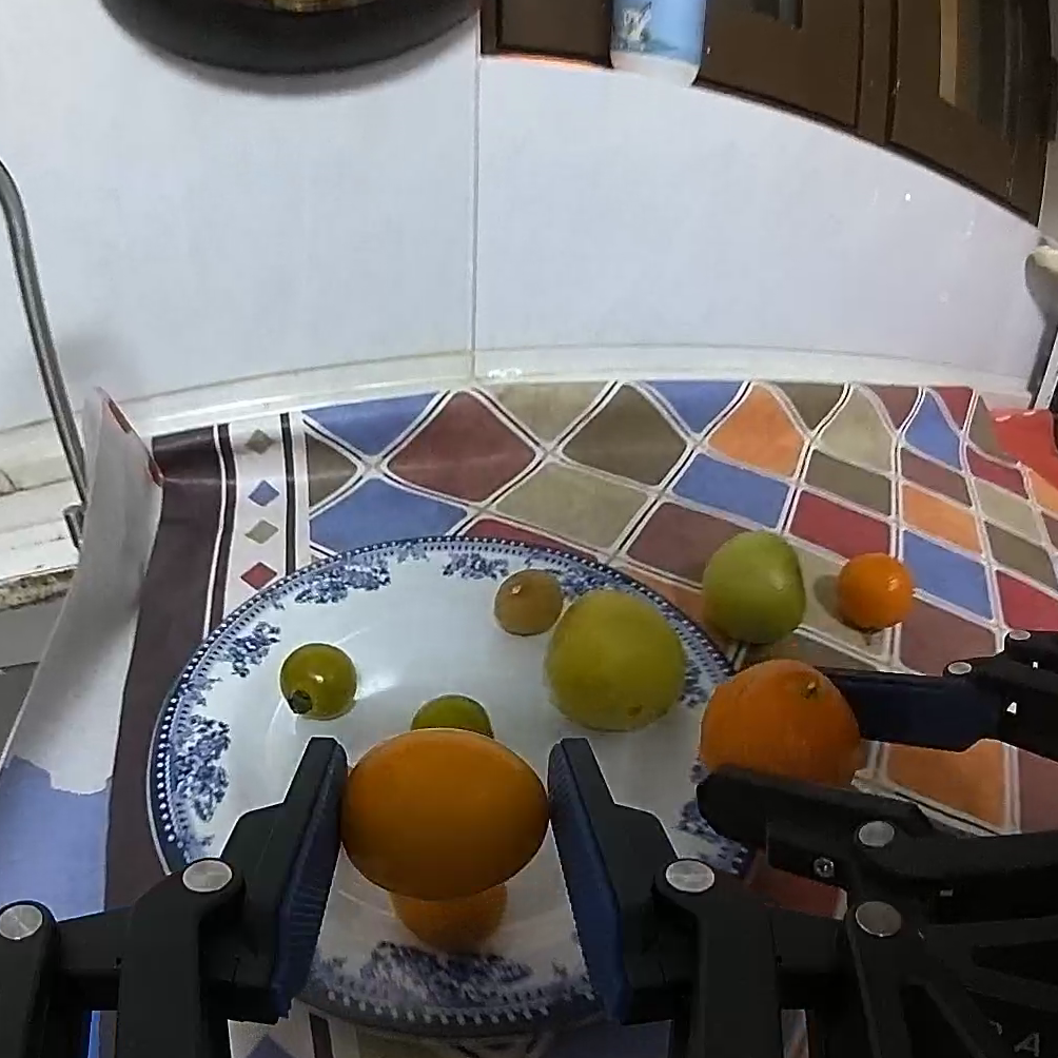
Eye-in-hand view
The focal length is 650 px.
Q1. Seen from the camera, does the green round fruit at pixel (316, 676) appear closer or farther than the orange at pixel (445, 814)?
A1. farther

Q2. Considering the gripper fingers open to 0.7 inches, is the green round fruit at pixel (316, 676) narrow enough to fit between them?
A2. Nope.

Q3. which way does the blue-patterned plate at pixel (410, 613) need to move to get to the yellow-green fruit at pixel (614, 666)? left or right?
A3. right

